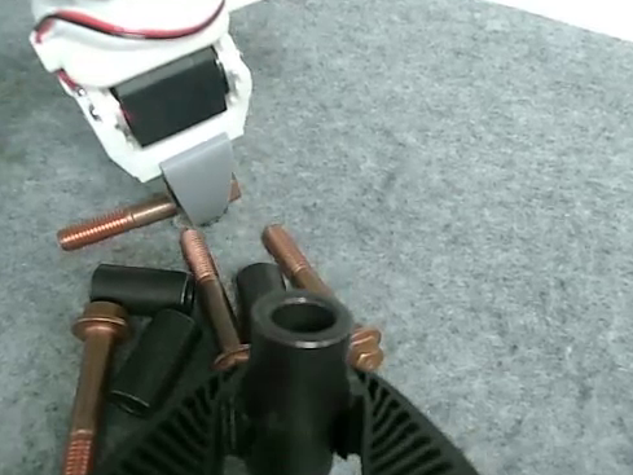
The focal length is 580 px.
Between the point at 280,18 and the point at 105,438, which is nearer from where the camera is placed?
the point at 105,438

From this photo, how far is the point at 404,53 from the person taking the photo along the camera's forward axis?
0.338m

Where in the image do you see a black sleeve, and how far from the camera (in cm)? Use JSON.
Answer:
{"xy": [295, 383], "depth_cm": 10.6}

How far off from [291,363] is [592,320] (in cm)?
16.5

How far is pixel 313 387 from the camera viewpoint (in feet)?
0.350

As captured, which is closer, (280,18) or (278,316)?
(278,316)

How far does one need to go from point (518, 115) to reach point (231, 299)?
0.604 ft

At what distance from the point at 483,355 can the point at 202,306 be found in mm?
105

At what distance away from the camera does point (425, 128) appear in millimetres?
296

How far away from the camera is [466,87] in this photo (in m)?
0.321

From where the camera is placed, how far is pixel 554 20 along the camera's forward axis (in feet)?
1.217

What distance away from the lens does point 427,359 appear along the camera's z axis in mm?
209

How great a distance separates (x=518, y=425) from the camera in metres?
0.194

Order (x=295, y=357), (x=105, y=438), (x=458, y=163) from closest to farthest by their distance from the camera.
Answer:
(x=295, y=357)
(x=105, y=438)
(x=458, y=163)

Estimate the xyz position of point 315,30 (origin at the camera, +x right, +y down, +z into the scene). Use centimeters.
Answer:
(-0.1, -12.1, 35.0)

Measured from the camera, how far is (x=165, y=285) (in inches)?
8.17

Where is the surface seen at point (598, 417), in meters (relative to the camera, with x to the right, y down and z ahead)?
(0.097, 0.062, 0.198)

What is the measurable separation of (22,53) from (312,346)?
28.8 centimetres
